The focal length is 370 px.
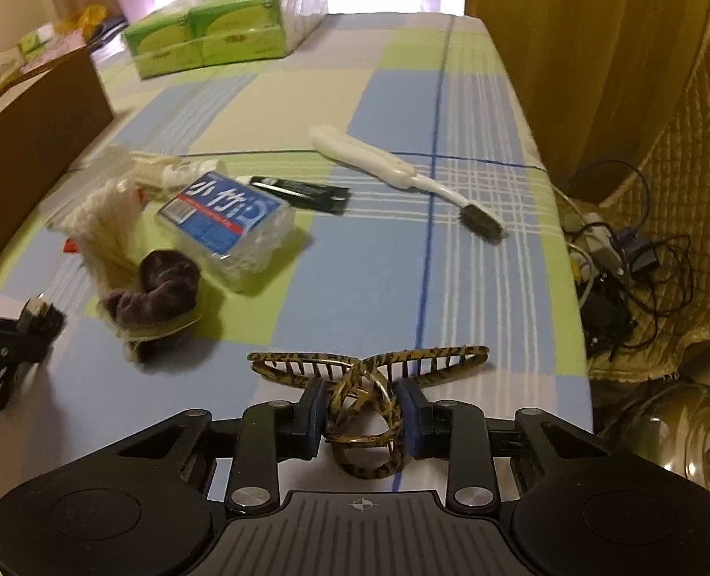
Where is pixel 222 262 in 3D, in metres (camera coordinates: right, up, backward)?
(-0.073, 0.014, -0.198)

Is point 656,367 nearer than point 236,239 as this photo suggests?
No

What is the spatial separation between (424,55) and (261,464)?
486 mm

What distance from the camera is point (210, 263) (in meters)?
0.21

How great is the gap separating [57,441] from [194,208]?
17.3cm

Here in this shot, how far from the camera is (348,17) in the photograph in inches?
21.24

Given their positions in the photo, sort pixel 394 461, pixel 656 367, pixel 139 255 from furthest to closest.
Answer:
1. pixel 656 367
2. pixel 139 255
3. pixel 394 461

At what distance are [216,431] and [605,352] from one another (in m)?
0.59

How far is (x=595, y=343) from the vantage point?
19.13 inches

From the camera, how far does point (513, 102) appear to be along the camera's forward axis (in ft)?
1.09

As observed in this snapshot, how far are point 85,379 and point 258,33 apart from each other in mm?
447

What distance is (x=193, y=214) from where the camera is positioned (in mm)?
218

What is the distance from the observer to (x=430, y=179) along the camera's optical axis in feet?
0.82

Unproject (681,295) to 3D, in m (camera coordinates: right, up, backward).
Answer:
(0.568, -0.011, -0.476)

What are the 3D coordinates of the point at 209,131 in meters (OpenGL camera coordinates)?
(-0.145, 0.157, -0.337)

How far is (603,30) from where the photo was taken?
1.492ft

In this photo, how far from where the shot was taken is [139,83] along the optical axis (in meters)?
0.47

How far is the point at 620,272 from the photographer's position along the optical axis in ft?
1.68

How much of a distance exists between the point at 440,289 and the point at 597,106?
2.263 ft

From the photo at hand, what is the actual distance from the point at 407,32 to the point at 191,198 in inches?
17.48

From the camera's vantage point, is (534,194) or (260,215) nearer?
(260,215)

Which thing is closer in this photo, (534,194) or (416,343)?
(416,343)

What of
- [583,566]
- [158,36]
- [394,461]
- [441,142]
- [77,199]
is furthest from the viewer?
[158,36]
